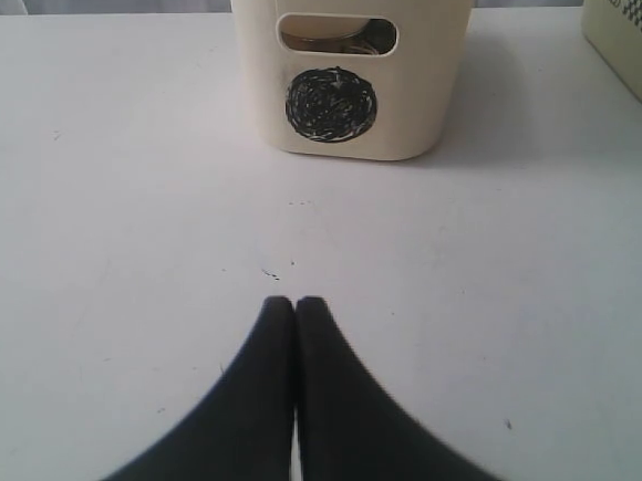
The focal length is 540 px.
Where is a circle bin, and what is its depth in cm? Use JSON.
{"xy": [375, 107], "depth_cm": 38.4}
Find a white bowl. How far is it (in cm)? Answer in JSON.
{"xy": [317, 28], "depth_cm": 37.8}
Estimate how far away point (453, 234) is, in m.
0.356
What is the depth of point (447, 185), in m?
0.397
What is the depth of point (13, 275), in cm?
34.5
